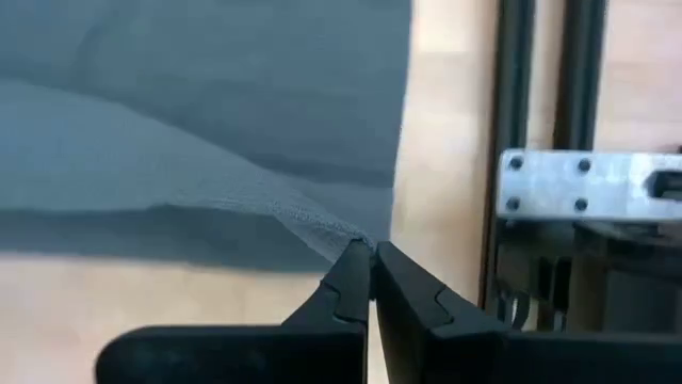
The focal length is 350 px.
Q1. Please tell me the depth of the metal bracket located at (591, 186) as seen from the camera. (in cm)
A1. 26.0 cm

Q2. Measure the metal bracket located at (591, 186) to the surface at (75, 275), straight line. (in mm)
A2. 401 mm

